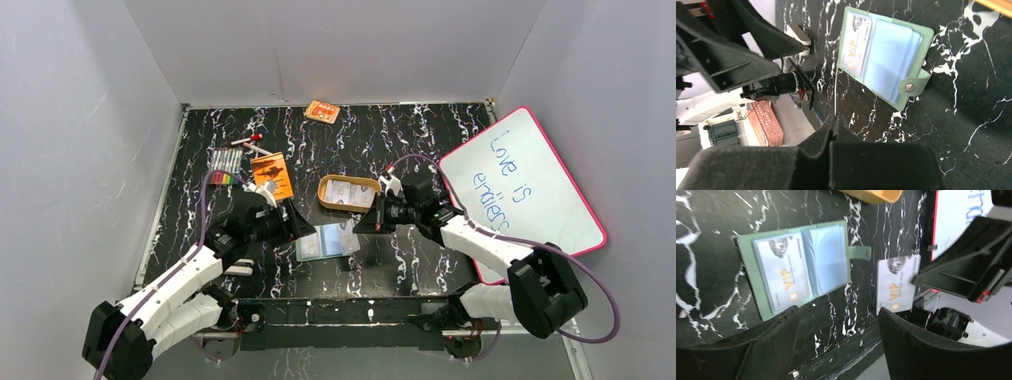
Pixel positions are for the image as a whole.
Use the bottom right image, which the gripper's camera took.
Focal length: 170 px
Which object, the thin VIP credit card at (x=896, y=285) or the point at (x=799, y=349), has more distance to the camera?
point at (x=799, y=349)

In this picture, how far from the camera is the point at (x=719, y=316) in cm? Leave out the unit.
17.7

In this picture, how far from the camera is the point at (x=824, y=235) in cm? Leave out the unit.
23.5

Work out how far the thin VIP credit card at (x=896, y=285) is from the point at (x=799, y=349). In cm, please. Leave out the unit.
17.3

What's the depth of the point at (x=882, y=282) in this frame in cm? Leave out the unit.
21.6

How much distance lies between the point at (x=719, y=316) and the point at (x=803, y=307), point to point in cm? Leave out the unit.
10.4

